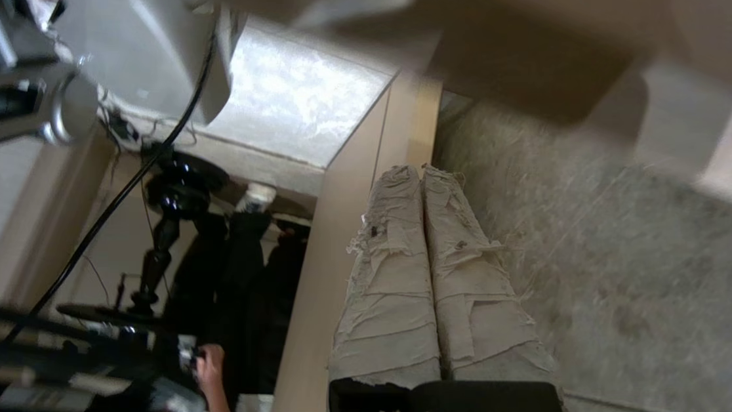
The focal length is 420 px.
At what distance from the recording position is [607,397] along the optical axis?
0.351m

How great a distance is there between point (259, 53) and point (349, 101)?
0.211 metres

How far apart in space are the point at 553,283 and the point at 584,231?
0.065m

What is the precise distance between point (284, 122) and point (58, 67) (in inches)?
19.79

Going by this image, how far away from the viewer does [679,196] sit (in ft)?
1.084

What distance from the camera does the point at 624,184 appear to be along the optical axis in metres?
0.389

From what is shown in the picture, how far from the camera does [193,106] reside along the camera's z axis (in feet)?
1.886

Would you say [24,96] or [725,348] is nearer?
[725,348]

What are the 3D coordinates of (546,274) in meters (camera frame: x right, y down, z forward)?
(0.202, 0.077, 0.464)

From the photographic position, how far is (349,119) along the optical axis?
3.264ft

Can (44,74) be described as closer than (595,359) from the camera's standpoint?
No

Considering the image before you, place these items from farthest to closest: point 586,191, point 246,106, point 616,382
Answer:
point 246,106, point 586,191, point 616,382

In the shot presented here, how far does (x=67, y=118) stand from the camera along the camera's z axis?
0.613 metres

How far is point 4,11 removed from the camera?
20.06 inches

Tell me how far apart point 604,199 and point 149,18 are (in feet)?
1.653

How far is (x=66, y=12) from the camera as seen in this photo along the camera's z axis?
47.7cm

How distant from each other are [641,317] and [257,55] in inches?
31.69

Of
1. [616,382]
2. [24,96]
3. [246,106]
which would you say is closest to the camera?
[616,382]

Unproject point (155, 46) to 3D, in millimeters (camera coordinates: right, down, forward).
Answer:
(-243, -184, 494)

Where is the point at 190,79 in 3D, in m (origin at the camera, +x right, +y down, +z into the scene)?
(-0.220, -0.159, 0.536)

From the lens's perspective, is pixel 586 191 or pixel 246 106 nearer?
pixel 586 191

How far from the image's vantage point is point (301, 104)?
974mm

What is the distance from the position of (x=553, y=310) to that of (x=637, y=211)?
13.6 centimetres
